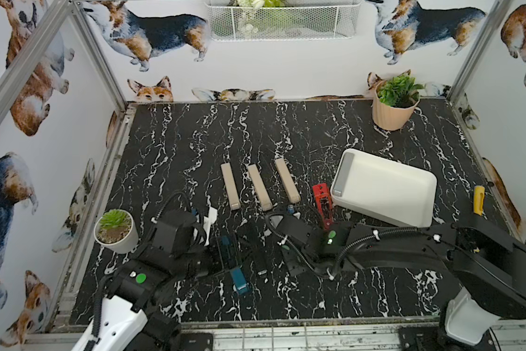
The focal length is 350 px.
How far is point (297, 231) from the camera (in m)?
0.659
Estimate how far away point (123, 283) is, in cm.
53.9
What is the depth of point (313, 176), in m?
1.042
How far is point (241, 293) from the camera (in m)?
0.822
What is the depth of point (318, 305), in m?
0.815
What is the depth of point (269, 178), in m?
1.040
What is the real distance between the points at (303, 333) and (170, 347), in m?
0.298
